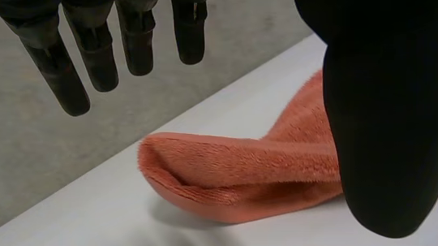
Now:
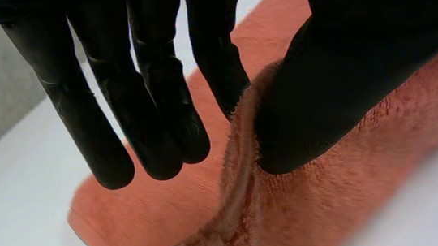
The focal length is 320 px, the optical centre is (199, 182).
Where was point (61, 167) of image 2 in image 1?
[115, 230]
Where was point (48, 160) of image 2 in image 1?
[103, 217]
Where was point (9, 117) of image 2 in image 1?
[79, 165]
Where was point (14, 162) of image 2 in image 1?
[67, 214]
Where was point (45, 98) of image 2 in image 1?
[121, 151]
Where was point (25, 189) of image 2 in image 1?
out of view
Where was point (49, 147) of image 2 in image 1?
[110, 202]
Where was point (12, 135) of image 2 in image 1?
[77, 184]
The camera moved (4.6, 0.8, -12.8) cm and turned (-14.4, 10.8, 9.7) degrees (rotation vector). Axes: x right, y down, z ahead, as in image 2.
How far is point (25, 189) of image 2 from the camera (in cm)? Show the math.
Same point in image 1: out of view, so can't triangulate
Depth: about 46.8 cm
